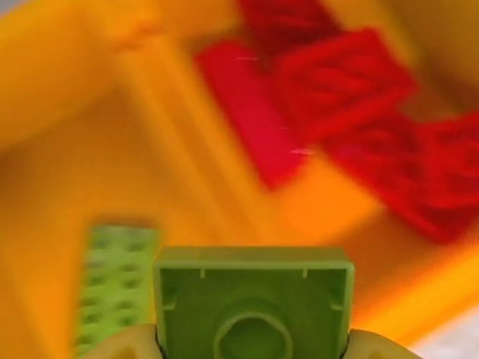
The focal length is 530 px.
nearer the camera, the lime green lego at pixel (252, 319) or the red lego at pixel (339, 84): the lime green lego
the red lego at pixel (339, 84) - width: 48 mm
